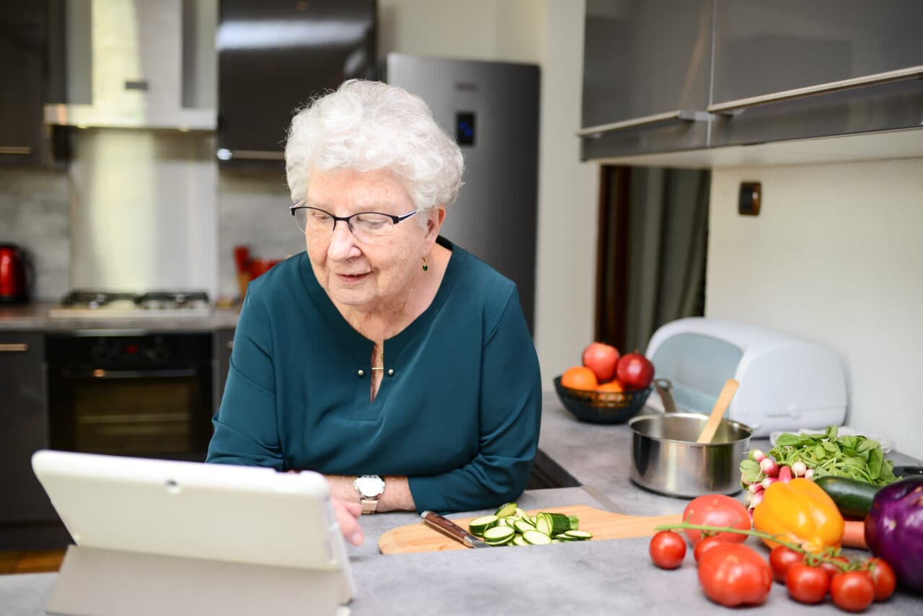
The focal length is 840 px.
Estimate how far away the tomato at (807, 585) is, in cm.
93.7
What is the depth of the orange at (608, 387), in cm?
197.4
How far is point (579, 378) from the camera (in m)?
1.977
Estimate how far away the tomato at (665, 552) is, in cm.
103.0
